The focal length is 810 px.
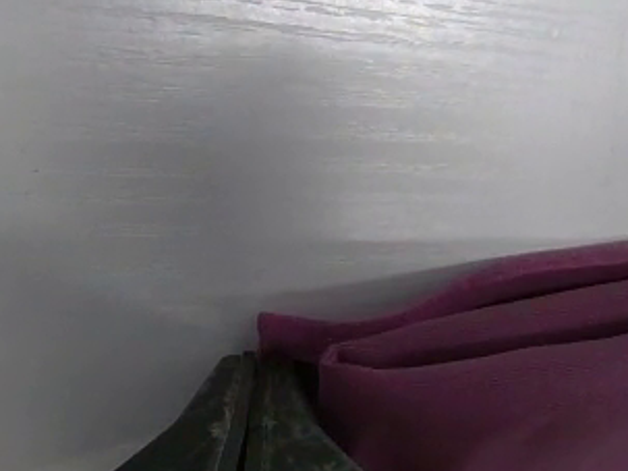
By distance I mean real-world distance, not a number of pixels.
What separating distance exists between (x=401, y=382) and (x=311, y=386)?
0.71 inches

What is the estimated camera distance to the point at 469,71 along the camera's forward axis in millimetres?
151

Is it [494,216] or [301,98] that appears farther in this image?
[494,216]

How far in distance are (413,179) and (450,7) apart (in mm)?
31

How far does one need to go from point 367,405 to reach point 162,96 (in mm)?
72

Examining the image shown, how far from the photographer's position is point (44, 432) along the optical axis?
13.7cm

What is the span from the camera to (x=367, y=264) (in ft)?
0.507

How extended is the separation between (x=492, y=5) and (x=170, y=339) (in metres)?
0.083

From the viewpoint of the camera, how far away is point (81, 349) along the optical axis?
0.445ft

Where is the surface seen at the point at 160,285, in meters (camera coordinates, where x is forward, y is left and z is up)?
(0.138, 0.026, -0.009)

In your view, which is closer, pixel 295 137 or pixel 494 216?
pixel 295 137

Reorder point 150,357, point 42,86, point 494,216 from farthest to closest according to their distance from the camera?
point 494,216, point 150,357, point 42,86

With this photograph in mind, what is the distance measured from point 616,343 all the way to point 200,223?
0.104 metres

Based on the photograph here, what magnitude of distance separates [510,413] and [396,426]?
31mm

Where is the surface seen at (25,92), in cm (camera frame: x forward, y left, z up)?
(12.0, 4.3, 2.1)

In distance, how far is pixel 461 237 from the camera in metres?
0.162

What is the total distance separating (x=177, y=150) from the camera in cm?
13.3

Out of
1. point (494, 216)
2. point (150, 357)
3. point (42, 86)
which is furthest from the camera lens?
point (494, 216)

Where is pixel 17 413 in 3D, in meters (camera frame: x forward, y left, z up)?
(0.134, 0.050, -0.030)

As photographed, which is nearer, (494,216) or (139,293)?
(139,293)

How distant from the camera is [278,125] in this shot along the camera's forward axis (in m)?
0.139

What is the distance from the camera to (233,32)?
0.428 ft

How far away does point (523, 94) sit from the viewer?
0.516 ft
